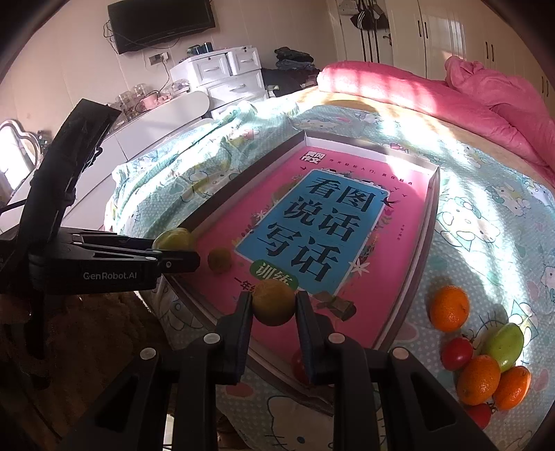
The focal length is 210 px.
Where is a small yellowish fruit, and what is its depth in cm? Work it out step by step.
Location: (219, 259)
Opposite edges: (217, 248), (222, 273)
Apparent size = √((222 - 217)² + (273 - 248)²) = 25 px
Actual size ≈ 2.5 cm
Distance from the camera = focal length · actual size / apparent size = 210 · 2.5 / 25 = 21.0 cm
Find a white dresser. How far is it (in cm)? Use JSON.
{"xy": [225, 72], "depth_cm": 105.2}
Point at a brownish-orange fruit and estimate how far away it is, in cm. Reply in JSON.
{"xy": [273, 305], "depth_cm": 10.7}
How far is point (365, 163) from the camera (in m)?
0.273
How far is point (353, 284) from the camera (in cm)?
16.9
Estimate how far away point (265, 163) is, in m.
0.285
